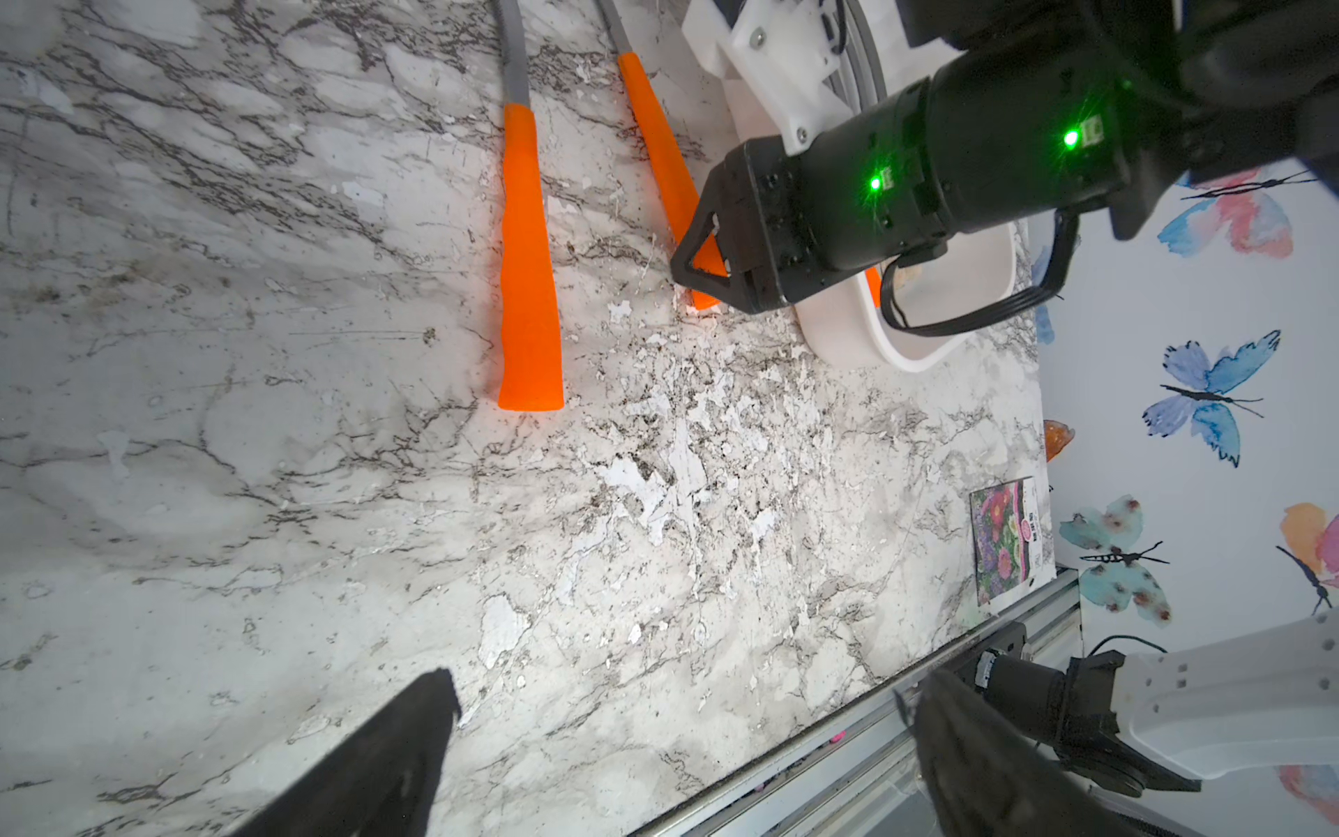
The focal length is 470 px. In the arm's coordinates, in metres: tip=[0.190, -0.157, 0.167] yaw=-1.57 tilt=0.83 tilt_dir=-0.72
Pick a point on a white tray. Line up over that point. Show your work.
White tray: pixel (863, 341)
Going straight down, the gripper lands at: (482, 574)
Offset right in the image ≈ 0.215 m
Offset up in the image ≈ 0.126 m
Image right, in the arm's axes = (cos(yaw), sin(yaw)) = (cos(-1.57), sin(-1.57)) = (0.001, -1.000)
Image up, in the arm's axes = (-sin(yaw), cos(yaw)) = (1.000, 0.001)
Move = offset right · image right + offset up · image up = 0.215 · (0.001, -1.000) + 0.126 · (1.000, 0.001) = (0.126, -0.215) m
Goal = tip + move = (0.190, -0.157) + (0.126, -0.215) = (0.316, -0.372) m
Distance to move = √(0.126² + (-0.215)²) = 0.249 m
Lined up before moving (within 0.02 m)? 0.249 ≥ 0.02, so no
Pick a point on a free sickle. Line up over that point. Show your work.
Free sickle: pixel (531, 291)
Going straight down, the gripper lands at: (482, 574)
Offset right in the image ≈ 0.012 m
Offset up in the image ≈ 0.126 m
Image right, in the arm's axes = (cos(yaw), sin(yaw)) = (cos(-1.57), sin(-1.57)) = (0.001, -1.000)
Image up, in the arm's axes = (-sin(yaw), cos(yaw)) = (1.000, 0.001)
Move = offset right · image right + offset up · image up = 0.012 · (0.001, -1.000) + 0.126 · (1.000, 0.001) = (0.126, -0.012) m
Goal = tip + move = (0.190, -0.157) + (0.126, -0.012) = (0.316, -0.169) m
Distance to move = √(0.126² + (-0.012)²) = 0.127 m
Lined up before moving (within 0.02 m)? 0.127 ≥ 0.02, so no
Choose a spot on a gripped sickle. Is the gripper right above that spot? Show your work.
Gripped sickle: pixel (656, 137)
Going straight down, the gripper lands at: (482, 574)
Offset right in the image ≈ 0.085 m
Offset up in the image ≈ 0.235 m
Image right, in the arm's axes = (cos(yaw), sin(yaw)) = (cos(-1.57), sin(-1.57)) = (0.001, -1.000)
Image up, in the arm's axes = (-sin(yaw), cos(yaw)) = (1.000, 0.001)
Move = offset right · image right + offset up · image up = 0.085 · (0.001, -1.000) + 0.235 · (1.000, 0.001) = (0.235, -0.085) m
Goal = tip + move = (0.190, -0.157) + (0.235, -0.085) = (0.425, -0.242) m
Distance to move = √(0.235² + (-0.085)²) = 0.250 m
Lined up (within 0.02 m)? 0.250 ≥ 0.02, so no
